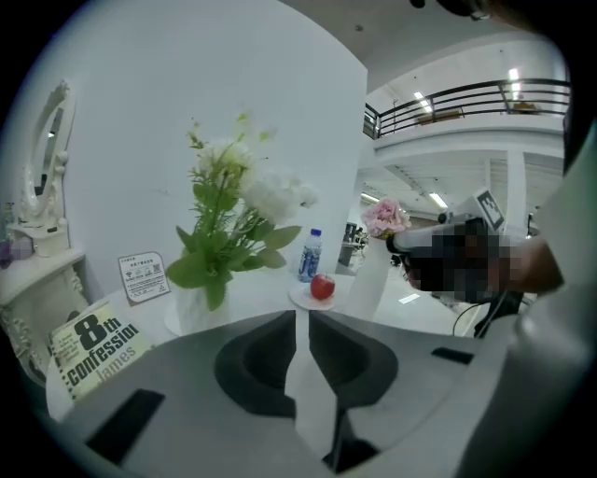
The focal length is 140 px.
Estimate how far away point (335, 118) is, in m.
0.52
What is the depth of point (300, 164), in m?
0.53
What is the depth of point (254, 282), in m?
0.47
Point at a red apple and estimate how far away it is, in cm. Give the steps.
Position in the image: (322, 284)
Opposite edges: (322, 274), (322, 300)
Size in the image = 300 - 274 = 26 px
Actual size ~ 8.0 cm
Distance from the camera = focal length * actual size / size in the image = 140 * 8.0 / 26 = 43.1 cm
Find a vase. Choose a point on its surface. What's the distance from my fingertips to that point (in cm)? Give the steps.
Where the fingertips would meet: at (309, 304), depth ~ 11.0 cm
Vase: at (367, 288), depth ~ 33.3 cm
Ahead = object depth - fingertip depth = 33.3 - 11.0 = 22.3 cm
Right of the fingertips ~ 16.8 cm
Down from the fingertips ~ 7.0 cm
Distance = sqrt(ahead**2 + right**2 + down**2) = sqrt(22.3**2 + 16.8**2 + 7.0**2) = 28.8 cm
